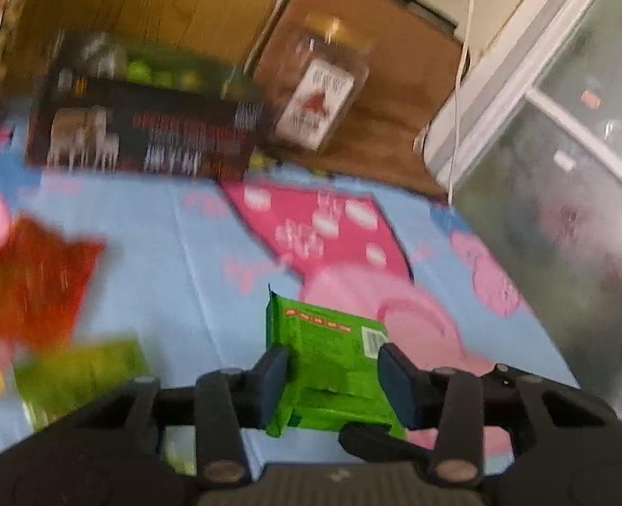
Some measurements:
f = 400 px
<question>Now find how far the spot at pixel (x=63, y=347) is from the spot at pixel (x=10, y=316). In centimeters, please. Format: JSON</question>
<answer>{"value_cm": 3.5}</answer>
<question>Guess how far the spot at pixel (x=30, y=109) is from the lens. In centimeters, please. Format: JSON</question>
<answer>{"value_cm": 29.3}</answer>
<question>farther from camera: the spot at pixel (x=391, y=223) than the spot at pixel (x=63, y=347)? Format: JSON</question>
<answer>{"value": true}</answer>
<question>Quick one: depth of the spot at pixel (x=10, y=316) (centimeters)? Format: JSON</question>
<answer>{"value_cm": 15.7}</answer>
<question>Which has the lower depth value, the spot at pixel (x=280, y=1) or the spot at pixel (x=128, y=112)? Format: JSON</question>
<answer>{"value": "spot at pixel (x=128, y=112)"}</answer>
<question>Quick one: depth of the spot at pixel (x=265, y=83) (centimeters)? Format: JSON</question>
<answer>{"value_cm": 47.3}</answer>
